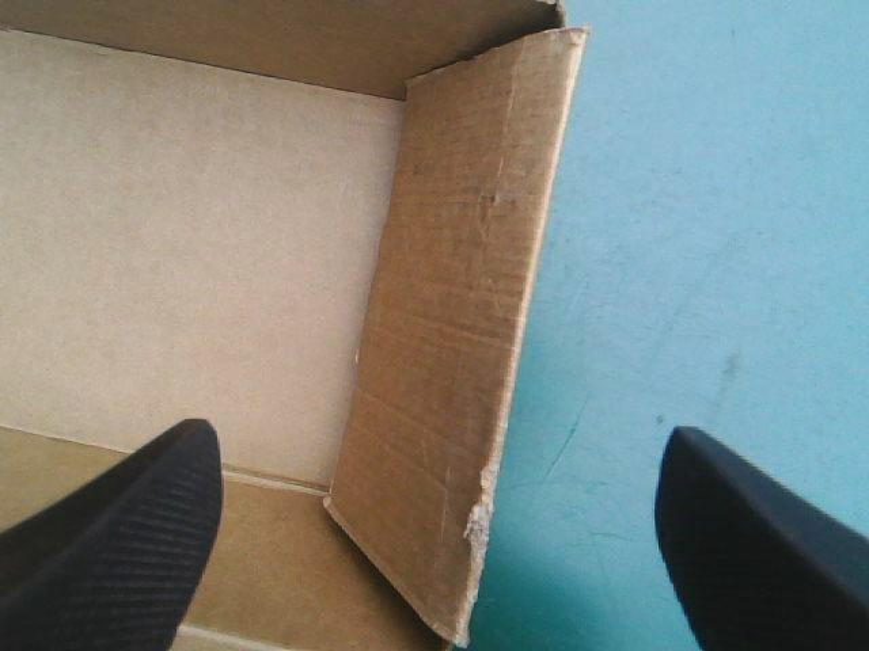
**Question:** In the left-right direction, how far is the box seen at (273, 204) from the fingers? [cm]
**Answer:** Left 7.3 cm

**Question:** What's the image-vertical offset of the box from the gripper's line in the wrist camera? [cm]
**Answer:** Up 0.5 cm

**Question:** How far away from the viewer does the box sit? [cm]
**Answer:** 30.1 cm

